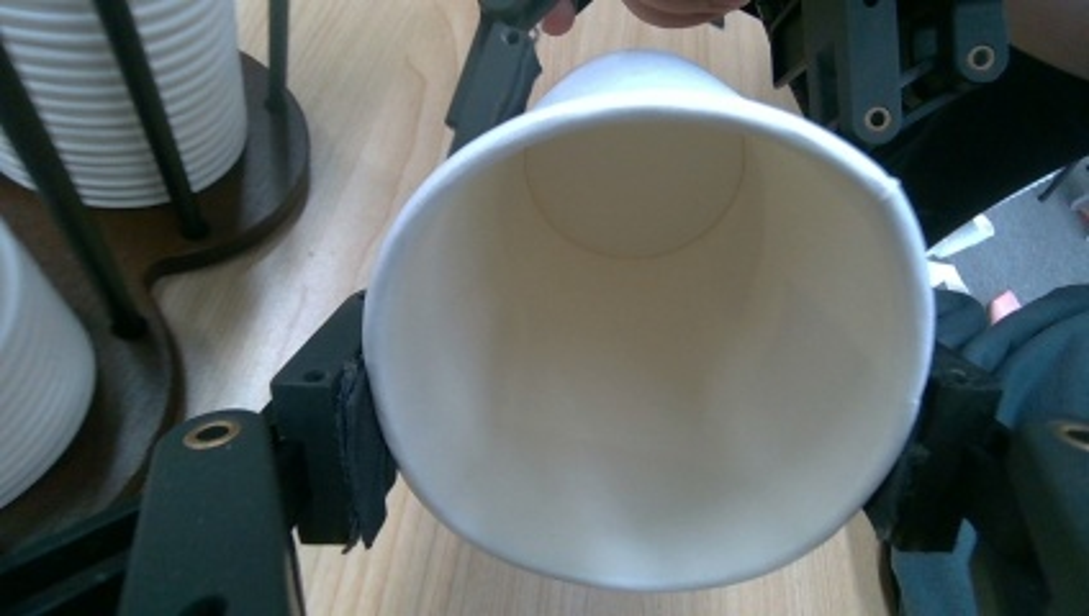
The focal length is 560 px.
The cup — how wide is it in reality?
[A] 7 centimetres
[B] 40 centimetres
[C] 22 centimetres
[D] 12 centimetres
A
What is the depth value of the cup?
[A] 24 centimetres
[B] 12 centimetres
B
